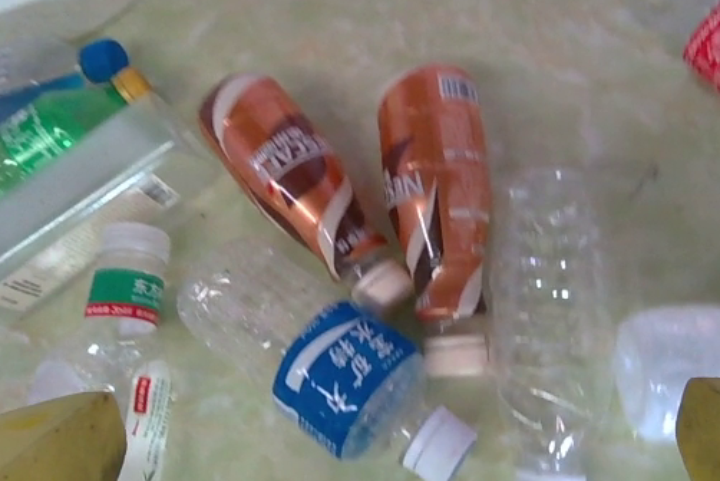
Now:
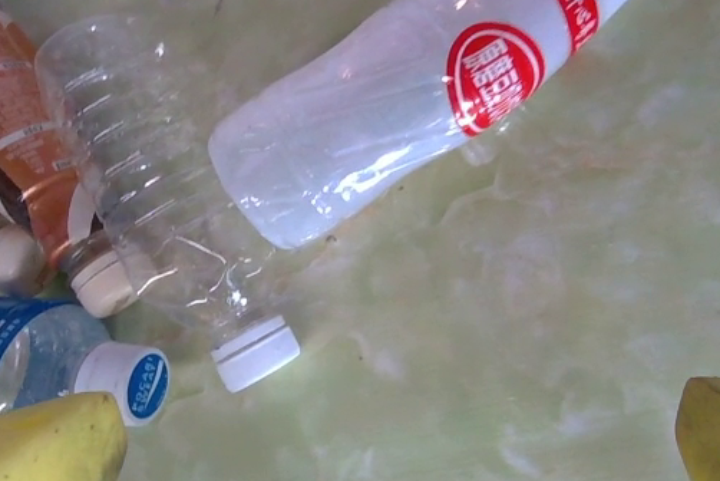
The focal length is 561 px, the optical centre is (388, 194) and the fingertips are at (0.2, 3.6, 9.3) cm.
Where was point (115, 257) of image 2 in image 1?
[475, 343]
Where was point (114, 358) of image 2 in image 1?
[455, 428]
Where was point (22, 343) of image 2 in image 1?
[399, 372]
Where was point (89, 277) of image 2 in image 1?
[451, 346]
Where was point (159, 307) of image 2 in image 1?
[511, 413]
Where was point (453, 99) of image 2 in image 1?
out of view
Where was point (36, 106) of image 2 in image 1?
[485, 199]
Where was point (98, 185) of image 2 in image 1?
[511, 291]
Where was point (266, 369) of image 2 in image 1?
out of view
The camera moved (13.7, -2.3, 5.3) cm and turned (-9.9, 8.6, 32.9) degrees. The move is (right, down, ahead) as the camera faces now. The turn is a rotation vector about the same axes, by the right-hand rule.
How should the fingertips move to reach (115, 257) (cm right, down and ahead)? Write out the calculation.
In image 1: (475, 343)
Lens distortion: small
Corrected for the turn = (475, 343) rotated by (9.9, -8.6, -32.9) degrees = (431, 201)
Disparity in x = 431 - 115 = 316 px
Pixels from centre = 431 - 388 = 43 px
Depth = (focal length × move right - pixels from centre × move ahead) / disparity = (561 × 13.7 - 43 × 5.3) / 316 = (7685.7 - 227.9) / 316 = 7457.8 / 316 = 23.6 cm
Right of the camera = (x - centre x) × depth / focal length = (115 - 388) × 23.6 / 561 = -11.5 cm
Down from the camera = (y - centre y) × depth / focal length = (257 - 194) × 23.6 / 561 = 2.7 cm
Offset = (right, down, depth) - fingertips = (-11.5, 2.7, 23.6) - (0.2, 3.6, 9.3) = (-11.7, -0.9, 14.3) cm
Between the fingers? no
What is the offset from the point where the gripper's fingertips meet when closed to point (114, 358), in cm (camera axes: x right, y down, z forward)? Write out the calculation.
In image 1: (455, 428)
Lens distortion: small
Corrected for the turn = (455, 428) rotated by (9.9, -8.6, -32.9) degrees = (456, 277)
Disparity in x = 456 - 114 = 342 px
Pixels from centre = 456 - 388 = 68 px
Depth = (focal length × move right - pixels from centre × move ahead) / disparity = (561 × 13.7 - 68 × 5.3) / 342 = (7685.7 - 360.4) / 342 = 7325.3 / 342 = 21.4 cm
Right of the camera ≈ -10.6 cm
Down from the camera ≈ 6.3 cm
Offset = (right, down, depth) - fingertips = (-10.6, 6.3, 21.4) - (0.2, 3.6, 9.3) = (-10.8, 2.7, 12.1) cm
Between the fingers? no
